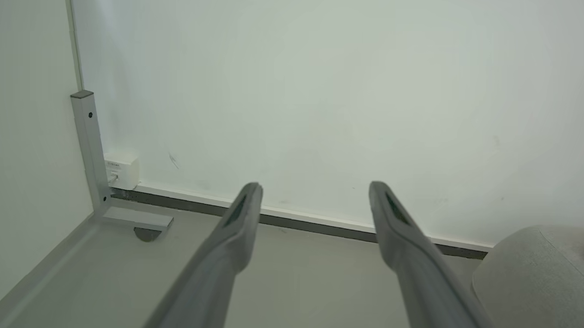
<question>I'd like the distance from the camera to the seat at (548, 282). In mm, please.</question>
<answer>461</answer>
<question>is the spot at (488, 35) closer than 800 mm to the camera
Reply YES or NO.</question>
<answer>YES</answer>
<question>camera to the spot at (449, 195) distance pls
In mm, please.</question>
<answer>783</answer>
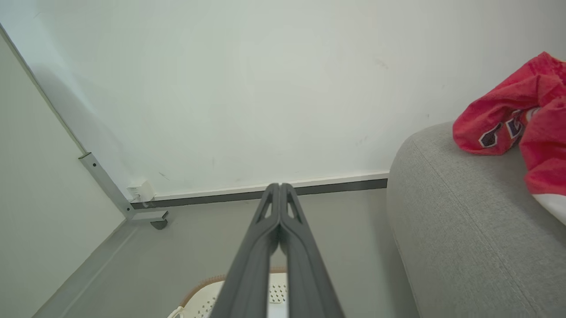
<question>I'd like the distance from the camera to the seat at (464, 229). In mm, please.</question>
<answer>251</answer>
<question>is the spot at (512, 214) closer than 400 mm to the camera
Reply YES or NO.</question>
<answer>YES</answer>
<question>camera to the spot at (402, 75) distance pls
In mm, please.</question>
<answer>581</answer>
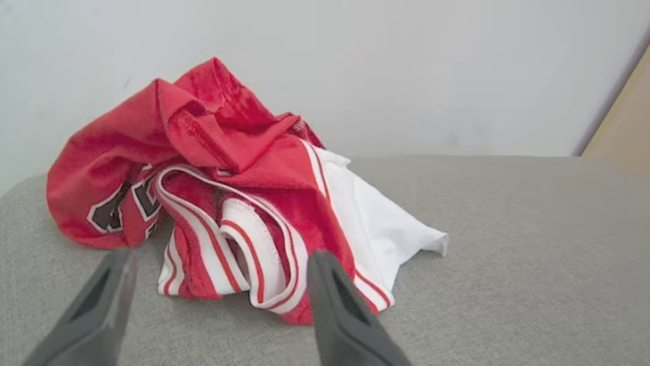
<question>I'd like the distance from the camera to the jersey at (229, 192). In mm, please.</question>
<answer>235</answer>
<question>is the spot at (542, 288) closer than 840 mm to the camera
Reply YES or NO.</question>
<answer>YES</answer>
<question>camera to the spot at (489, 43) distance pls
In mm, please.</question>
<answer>902</answer>
